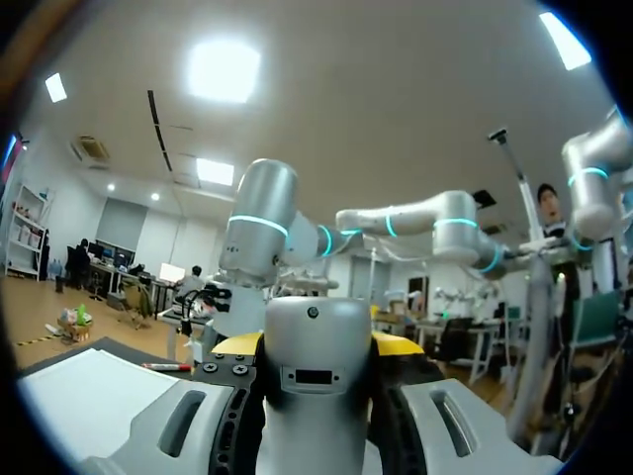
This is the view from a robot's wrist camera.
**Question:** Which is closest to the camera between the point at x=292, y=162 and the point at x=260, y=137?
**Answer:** Of the point at x=292, y=162 and the point at x=260, y=137, the shallower in depth is the point at x=260, y=137.

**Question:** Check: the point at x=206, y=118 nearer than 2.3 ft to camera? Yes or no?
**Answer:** no

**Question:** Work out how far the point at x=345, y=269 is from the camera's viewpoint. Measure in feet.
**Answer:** The distance between the lens and the point at x=345, y=269 is 15.5 ft.

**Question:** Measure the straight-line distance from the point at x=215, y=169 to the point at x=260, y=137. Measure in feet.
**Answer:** distance from the point at x=215, y=169 to the point at x=260, y=137 is roughly 3.6 ft

